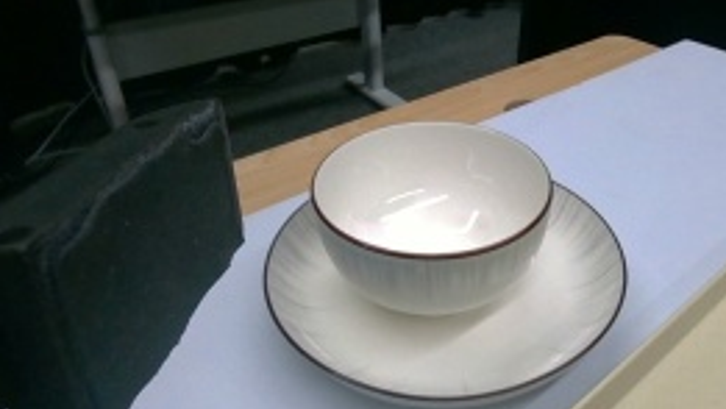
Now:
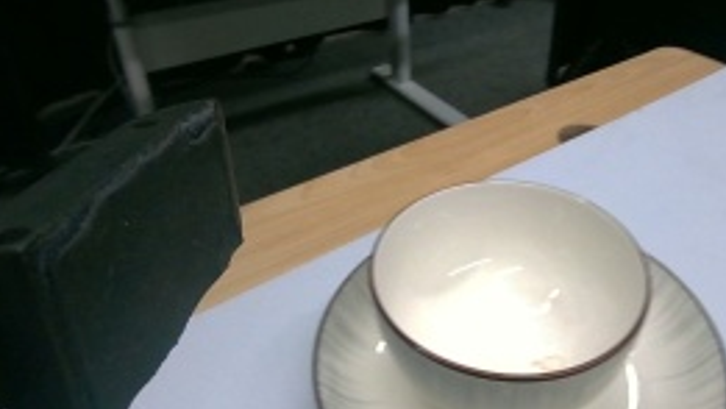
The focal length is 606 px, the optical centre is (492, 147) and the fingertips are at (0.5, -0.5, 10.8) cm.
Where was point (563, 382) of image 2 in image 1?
[470, 260]
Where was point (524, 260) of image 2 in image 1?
[450, 188]
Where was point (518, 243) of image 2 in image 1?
[444, 173]
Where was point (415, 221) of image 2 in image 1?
[351, 155]
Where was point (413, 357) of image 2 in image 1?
[343, 246]
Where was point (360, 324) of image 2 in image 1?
[308, 248]
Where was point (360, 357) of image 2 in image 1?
[308, 275]
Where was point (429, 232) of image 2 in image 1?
[365, 165]
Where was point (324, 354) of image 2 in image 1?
[274, 268]
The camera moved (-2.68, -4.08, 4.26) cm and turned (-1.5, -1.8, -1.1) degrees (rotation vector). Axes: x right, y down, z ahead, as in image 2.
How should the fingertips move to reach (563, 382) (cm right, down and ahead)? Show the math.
Match in image 1: (470, 260)
Lens distortion: small
Without the rotation = (470, 260) rotated by (1.5, 1.8, 1.1) degrees = (487, 243)
Parallax in y = 243 - 382 = -139 px
Pixels from centre = 243 - 147 = 96 px
Depth = (focal length · move down - pixels from centre · move ahead) / parallax = (606 · (-4.08) - 96 · 4.26) / (-139) = (-2472.48 - 408.96) / (-139) = -2881.44 / (-139) = 20.7 cm
Right of the camera = (x - centre x) · depth / focal length = (563 - 492) · 20.7 / 606 = 2.4 cm
Down from the camera = (y - centre y) · depth / focal length = (382 - 147) · 20.7 / 606 = 8.0 cm
From the fingertips = (right, down, depth) - fingertips = (2.4, 8.0, 20.7) - (0.5, -0.5, 10.8) = (1.9, 8.5, 9.9) cm
Between the fingers? no
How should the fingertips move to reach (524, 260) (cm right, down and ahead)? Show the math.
Match in image 1: (450, 188)
Lens distortion: small
Without the rotation = (450, 188) rotated by (1.5, 1.8, 1.1) degrees = (469, 171)
Parallax in y = 171 - 260 = -89 px
Pixels from centre = 171 - 147 = 24 px
Depth = (focal length · move down - pixels from centre · move ahead) / parallax = (606 · (-4.08) - 24 · 4.26) / (-89) = (-2472.48 - 102.24) / (-89) = -2574.72 / (-89) = 28.9 cm
Right of the camera = (x - centre x) · depth / focal length = (524 - 492) · 28.9 / 606 = 1.5 cm
Down from the camera = (y - centre y) · depth / focal length = (260 - 147) · 28.9 / 606 = 5.4 cm
From the fingertips = (right, down, depth) - fingertips = (1.5, 5.4, 28.9) - (0.5, -0.5, 10.8) = (1.0, 5.9, 18.1) cm
Between the fingers? no
